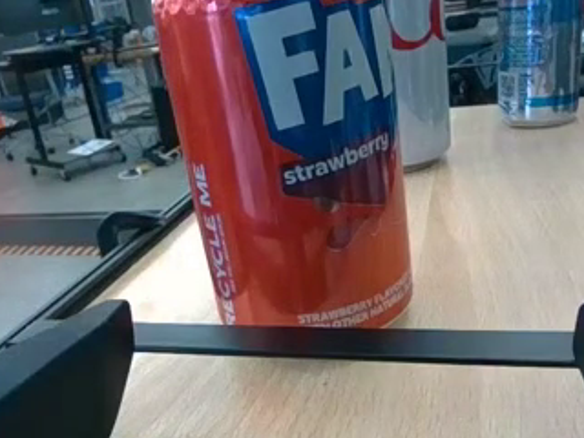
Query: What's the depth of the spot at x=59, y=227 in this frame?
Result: 142.2 inches.
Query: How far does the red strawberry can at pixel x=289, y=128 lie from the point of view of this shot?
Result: 7.0 inches.
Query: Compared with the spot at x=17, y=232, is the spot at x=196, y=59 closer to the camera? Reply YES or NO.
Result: YES.
